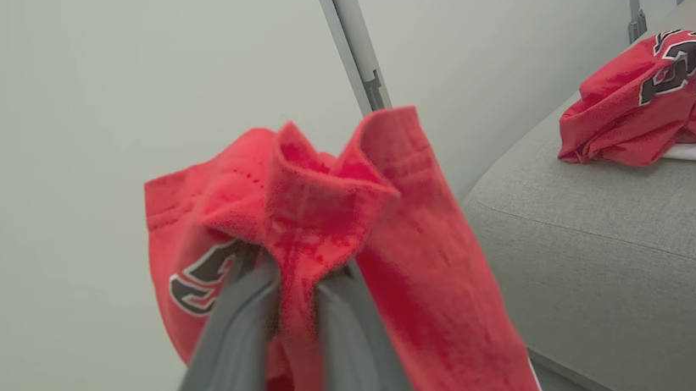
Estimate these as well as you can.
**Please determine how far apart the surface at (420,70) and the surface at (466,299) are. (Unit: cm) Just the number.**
81

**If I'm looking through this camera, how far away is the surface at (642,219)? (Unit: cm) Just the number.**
46

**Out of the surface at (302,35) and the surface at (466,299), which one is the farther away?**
surface at (302,35)

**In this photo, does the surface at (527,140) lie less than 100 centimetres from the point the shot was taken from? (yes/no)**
Yes.

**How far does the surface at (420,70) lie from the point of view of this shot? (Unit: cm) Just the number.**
88

